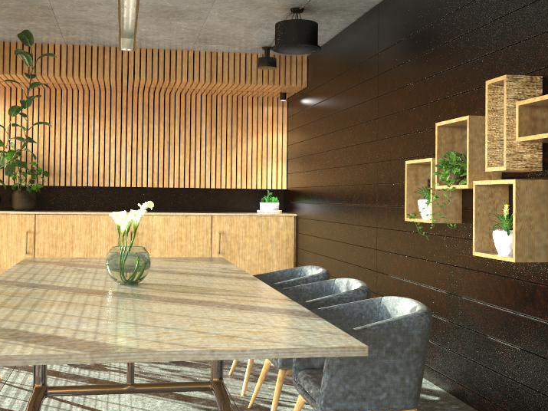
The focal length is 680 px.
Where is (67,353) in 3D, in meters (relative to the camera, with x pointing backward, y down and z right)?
(-2.47, 0.54, -0.76)

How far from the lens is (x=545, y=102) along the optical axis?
12.9 feet

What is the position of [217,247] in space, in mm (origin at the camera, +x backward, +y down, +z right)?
(-9784, 600, -818)

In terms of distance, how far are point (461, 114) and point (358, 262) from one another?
8.61ft

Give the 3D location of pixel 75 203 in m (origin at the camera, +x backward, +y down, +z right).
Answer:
(-10.11, -0.03, -2.99)

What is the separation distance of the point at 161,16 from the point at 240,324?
203 inches

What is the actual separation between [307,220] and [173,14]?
11.5 ft

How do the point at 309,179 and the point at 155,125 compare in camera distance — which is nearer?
the point at 309,179

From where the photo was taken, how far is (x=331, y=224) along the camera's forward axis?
330 inches

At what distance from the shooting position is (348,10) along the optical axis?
23.5 feet

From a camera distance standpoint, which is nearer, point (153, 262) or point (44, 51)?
point (153, 262)

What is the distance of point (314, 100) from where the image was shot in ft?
30.0

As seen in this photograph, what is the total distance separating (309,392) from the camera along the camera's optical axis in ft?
12.1

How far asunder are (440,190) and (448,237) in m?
0.68

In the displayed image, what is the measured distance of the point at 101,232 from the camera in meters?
9.42

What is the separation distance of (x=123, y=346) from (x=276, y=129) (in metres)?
8.17

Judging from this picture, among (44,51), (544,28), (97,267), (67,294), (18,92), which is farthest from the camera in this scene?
(18,92)

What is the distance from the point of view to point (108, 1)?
6833 mm

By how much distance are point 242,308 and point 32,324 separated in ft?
3.50

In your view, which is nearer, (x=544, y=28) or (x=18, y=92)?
(x=544, y=28)

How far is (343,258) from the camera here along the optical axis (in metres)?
7.92

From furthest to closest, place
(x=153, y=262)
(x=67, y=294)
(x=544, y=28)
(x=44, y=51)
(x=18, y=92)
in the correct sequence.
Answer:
(x=18, y=92) > (x=44, y=51) > (x=153, y=262) > (x=544, y=28) > (x=67, y=294)

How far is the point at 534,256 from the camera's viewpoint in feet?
13.6
